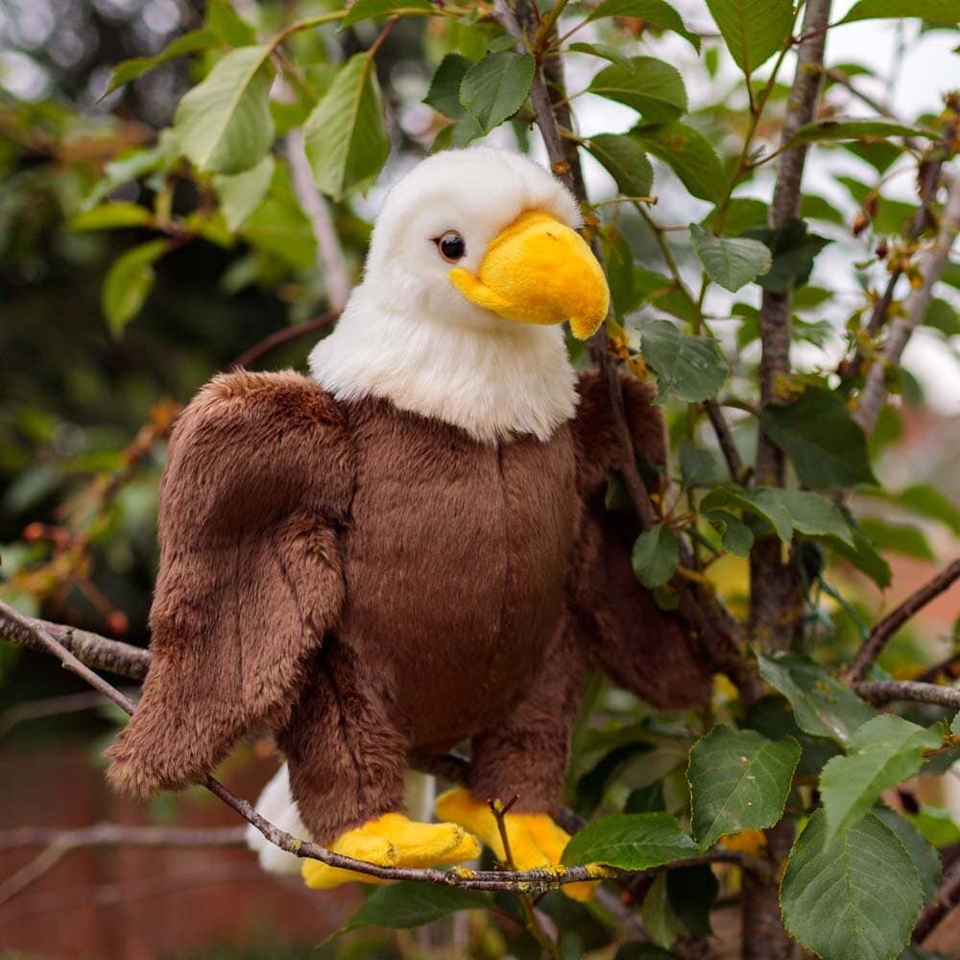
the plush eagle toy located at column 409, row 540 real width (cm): 21.6
